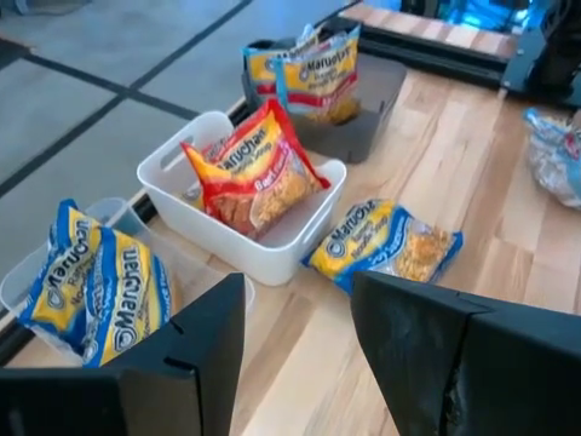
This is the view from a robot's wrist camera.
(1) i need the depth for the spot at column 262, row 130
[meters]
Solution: ~0.432 m
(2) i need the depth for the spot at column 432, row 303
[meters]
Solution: ~0.071 m
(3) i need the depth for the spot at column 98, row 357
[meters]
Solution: ~0.260 m
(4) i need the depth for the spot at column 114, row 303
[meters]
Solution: ~0.292 m
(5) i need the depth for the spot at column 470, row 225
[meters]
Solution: ~0.478 m
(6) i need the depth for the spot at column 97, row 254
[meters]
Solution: ~0.316 m
